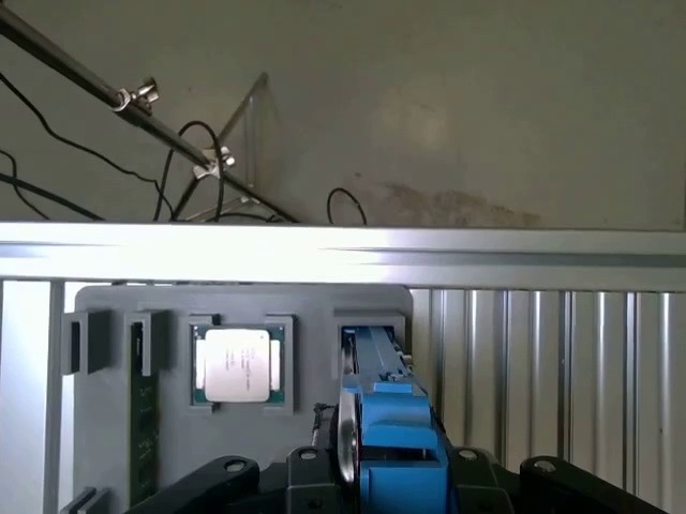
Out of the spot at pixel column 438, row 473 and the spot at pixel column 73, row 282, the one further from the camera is the spot at pixel column 73, row 282.
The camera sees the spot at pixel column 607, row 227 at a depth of 110cm.
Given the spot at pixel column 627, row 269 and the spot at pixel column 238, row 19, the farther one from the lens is the spot at pixel column 238, row 19.
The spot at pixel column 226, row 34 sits 113cm from the camera.
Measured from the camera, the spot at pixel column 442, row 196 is 111cm away.
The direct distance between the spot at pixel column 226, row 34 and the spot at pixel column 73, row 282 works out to 108cm.
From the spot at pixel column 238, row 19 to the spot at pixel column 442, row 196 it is 73cm.
